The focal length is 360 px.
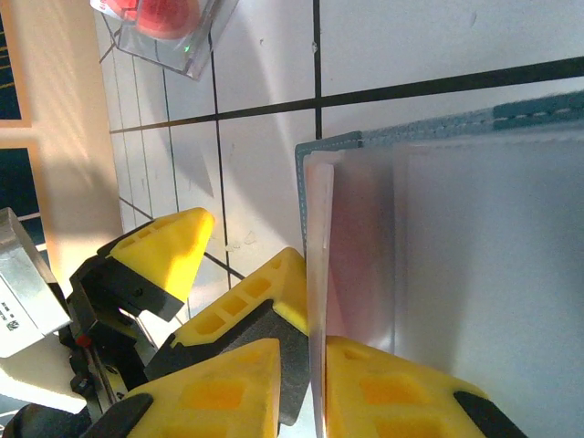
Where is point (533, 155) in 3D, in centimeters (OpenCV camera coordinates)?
(5.2, -1.4, 7.7)

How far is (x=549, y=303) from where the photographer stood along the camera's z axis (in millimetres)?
79

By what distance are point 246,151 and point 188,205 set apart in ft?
0.39

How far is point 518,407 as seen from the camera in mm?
88

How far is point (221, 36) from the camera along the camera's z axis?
0.20m

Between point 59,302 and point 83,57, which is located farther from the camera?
point 83,57

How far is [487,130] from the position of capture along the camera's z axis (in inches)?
3.48

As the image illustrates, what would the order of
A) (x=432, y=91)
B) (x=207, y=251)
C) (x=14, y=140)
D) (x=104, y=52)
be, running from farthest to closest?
(x=14, y=140) > (x=104, y=52) > (x=207, y=251) > (x=432, y=91)

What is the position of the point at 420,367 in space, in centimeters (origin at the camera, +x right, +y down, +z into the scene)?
(2.6, 2.9, 7.2)

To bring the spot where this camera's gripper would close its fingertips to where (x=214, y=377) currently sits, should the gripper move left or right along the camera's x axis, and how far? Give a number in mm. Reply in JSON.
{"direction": "left", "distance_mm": 17}

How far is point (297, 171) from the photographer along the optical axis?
0.16 metres

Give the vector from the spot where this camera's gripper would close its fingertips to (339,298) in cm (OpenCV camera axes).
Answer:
(1.4, -0.9, 2.8)

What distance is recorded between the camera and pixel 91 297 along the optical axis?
0.619 ft

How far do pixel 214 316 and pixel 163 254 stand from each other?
0.340 feet

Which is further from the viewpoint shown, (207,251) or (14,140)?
(14,140)

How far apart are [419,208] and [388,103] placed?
0.04 m

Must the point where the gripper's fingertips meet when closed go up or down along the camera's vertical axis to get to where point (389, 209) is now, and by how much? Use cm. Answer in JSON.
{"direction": "up", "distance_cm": 3.8}

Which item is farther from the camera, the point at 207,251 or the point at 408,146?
the point at 207,251

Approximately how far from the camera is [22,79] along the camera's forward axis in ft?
1.79

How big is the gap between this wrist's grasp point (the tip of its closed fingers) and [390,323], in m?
0.04

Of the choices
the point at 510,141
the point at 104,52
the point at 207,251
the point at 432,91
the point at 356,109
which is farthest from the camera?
the point at 104,52

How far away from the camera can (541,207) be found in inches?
3.01

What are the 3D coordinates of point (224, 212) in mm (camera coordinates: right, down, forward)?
(-44, -7, 237)

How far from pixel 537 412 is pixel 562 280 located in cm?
3.4

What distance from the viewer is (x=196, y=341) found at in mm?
126

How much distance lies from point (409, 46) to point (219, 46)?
0.442ft

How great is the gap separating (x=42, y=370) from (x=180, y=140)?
0.629 feet
